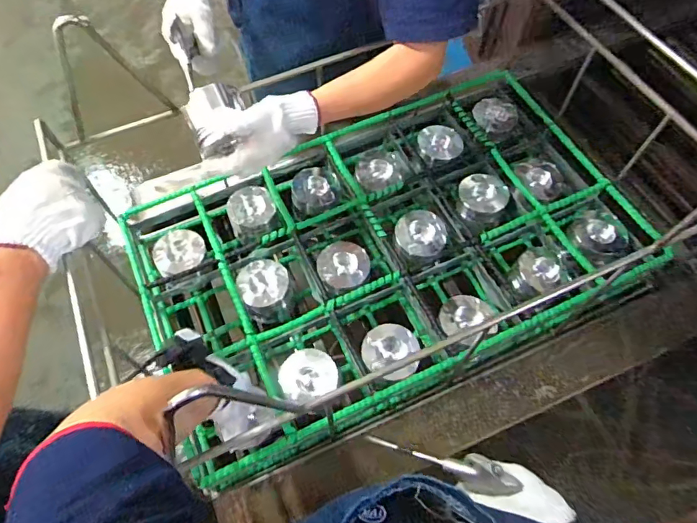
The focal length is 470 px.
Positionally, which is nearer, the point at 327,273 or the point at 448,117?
the point at 327,273

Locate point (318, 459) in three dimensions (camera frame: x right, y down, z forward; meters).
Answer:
(-0.044, 0.286, 0.681)

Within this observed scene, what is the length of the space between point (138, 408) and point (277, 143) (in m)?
0.407

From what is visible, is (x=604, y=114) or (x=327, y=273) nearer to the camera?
(x=327, y=273)

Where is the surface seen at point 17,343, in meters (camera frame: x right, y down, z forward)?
(-0.338, 0.083, 0.467)

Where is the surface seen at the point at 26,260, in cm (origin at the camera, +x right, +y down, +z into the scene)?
(-33.9, -0.1, 48.3)

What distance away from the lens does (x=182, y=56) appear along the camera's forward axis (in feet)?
2.149

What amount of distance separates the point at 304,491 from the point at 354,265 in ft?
1.145

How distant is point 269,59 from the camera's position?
84.0cm

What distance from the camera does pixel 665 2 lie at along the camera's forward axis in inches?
31.13

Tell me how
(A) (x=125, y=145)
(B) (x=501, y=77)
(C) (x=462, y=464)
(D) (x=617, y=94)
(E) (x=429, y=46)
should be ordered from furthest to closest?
(A) (x=125, y=145) → (D) (x=617, y=94) → (B) (x=501, y=77) → (E) (x=429, y=46) → (C) (x=462, y=464)

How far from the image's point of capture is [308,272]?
79.6cm

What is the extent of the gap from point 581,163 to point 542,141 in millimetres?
94

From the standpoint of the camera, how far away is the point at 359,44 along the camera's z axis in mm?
746

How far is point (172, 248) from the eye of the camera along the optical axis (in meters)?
0.801

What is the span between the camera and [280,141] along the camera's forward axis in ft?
2.159

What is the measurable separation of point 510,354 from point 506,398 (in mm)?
70

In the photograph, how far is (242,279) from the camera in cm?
78.8

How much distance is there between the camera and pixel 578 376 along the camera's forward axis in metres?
0.763

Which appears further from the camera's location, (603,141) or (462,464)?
(603,141)

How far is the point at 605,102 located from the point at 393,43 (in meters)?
0.649

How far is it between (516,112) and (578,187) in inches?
7.59

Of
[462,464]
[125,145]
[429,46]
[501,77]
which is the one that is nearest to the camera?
[462,464]
